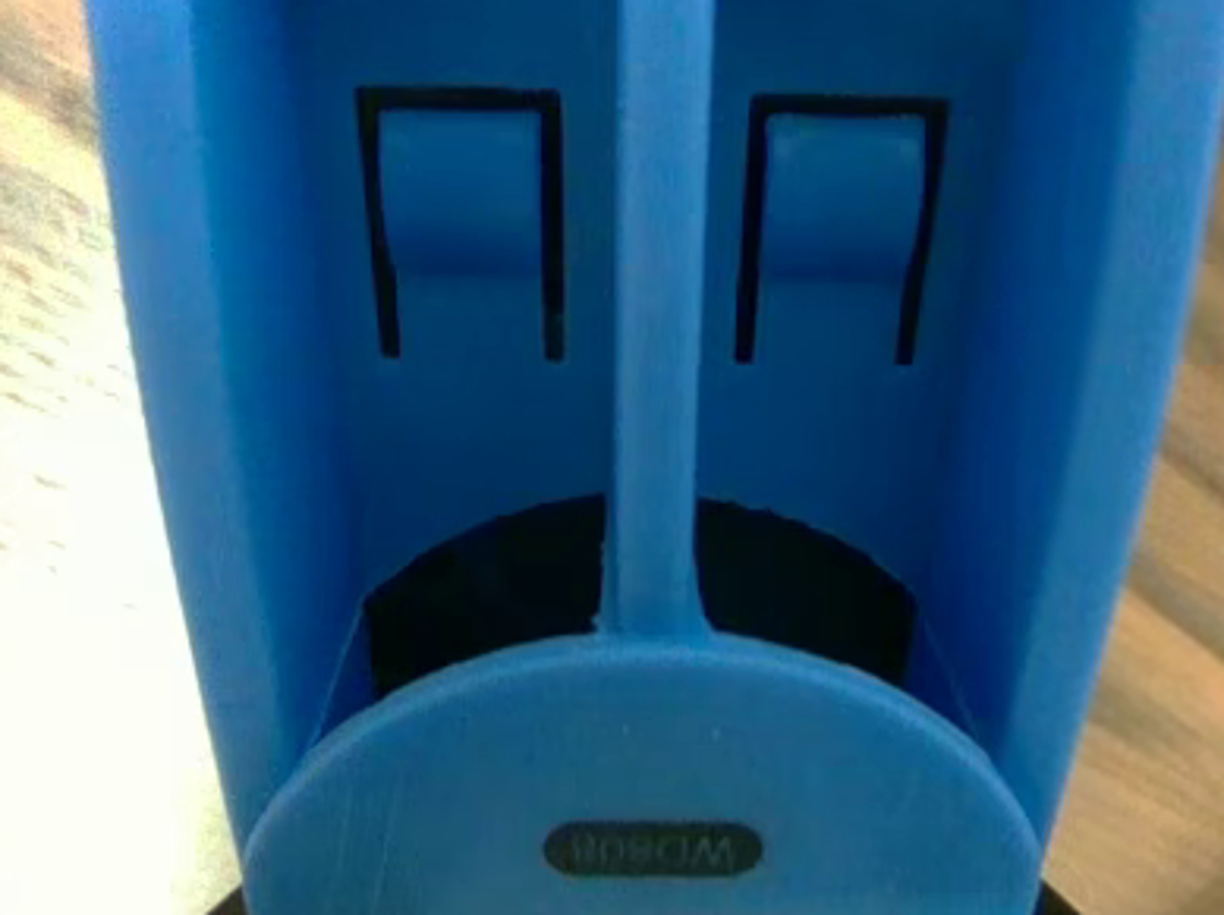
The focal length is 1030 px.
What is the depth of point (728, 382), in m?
0.068
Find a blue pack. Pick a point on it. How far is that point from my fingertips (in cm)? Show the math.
Where the fingertips would meet: pixel (620, 891), depth ≈ 9.5 cm
Blue pack: pixel (662, 256), depth ≈ 5.1 cm
Forward = object depth − fingertip depth = 5.1 − 9.5 = -4.4 cm
Right of the fingertips ≈ 0.3 cm
Down from the fingertips ≈ -4.7 cm
Distance = √(forward² + right² + down²) = √((-4.4)² + 0.3² + (-4.7)²) = 6.4 cm
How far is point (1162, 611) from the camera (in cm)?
15.1
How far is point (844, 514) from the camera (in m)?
0.072
